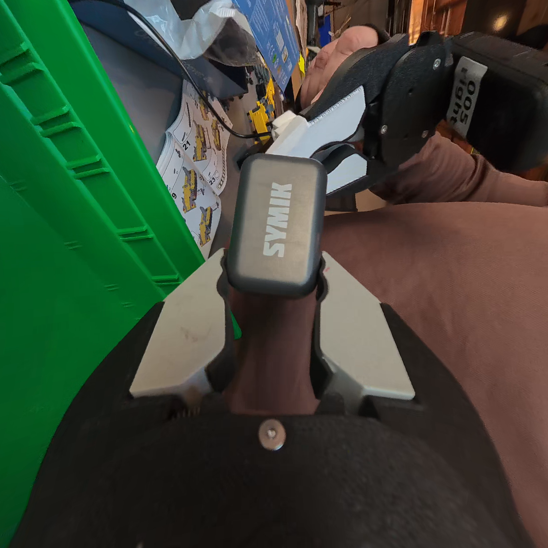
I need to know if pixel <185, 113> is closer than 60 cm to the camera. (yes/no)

yes

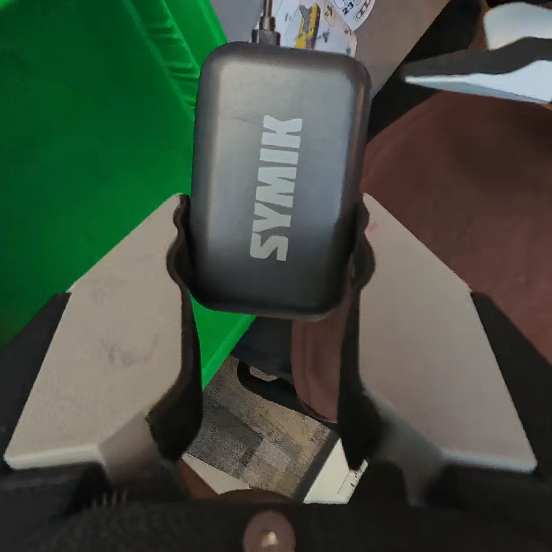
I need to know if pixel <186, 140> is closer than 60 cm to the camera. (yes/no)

yes

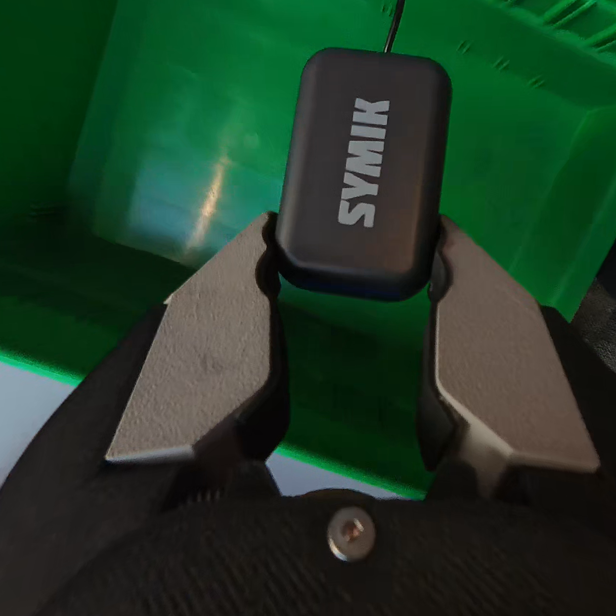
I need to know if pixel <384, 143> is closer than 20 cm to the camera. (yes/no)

yes

